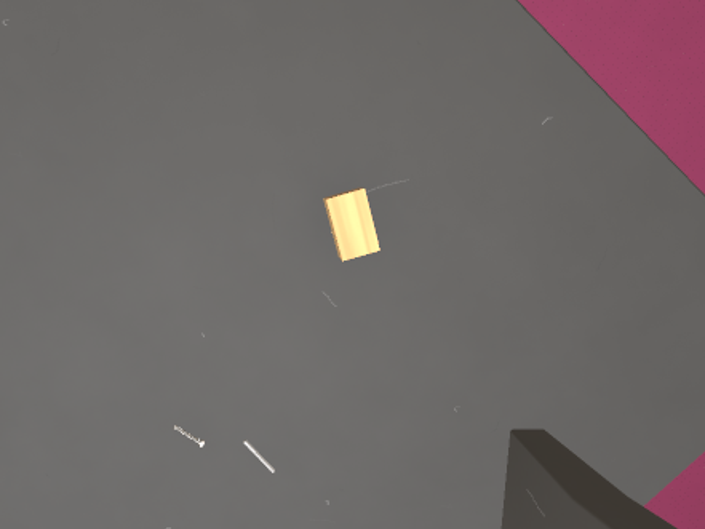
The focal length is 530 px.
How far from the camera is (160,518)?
36.0 centimetres

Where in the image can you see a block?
(352,224)

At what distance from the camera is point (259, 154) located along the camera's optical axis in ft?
1.08

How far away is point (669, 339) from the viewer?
39.7 centimetres

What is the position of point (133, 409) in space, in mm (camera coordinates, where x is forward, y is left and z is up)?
(344, 152, -99)

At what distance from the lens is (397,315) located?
0.36 m

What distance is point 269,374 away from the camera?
35.6cm

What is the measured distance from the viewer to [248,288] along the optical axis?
1.126ft

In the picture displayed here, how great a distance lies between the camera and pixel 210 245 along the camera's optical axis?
0.33 metres

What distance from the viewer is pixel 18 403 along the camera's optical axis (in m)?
0.33

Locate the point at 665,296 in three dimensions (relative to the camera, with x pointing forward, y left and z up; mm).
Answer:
(391, -203, -22)
